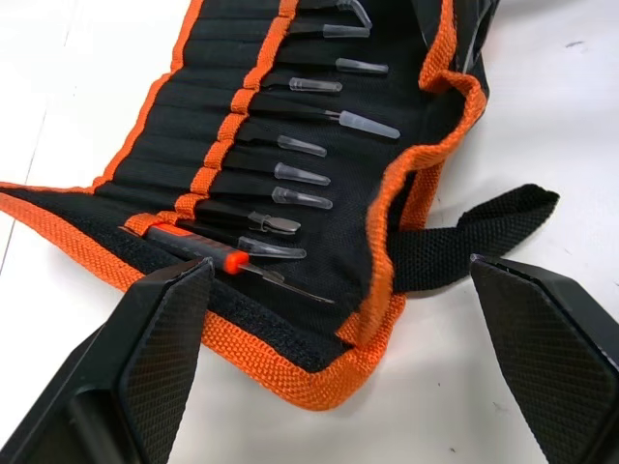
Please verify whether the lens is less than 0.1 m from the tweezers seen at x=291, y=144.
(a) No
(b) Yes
a

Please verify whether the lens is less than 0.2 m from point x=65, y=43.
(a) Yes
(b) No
b

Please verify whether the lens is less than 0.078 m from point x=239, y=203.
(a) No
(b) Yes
a

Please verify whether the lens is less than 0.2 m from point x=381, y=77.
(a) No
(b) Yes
b

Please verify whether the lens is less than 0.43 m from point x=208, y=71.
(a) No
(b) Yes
b

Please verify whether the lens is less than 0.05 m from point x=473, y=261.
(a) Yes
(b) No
b

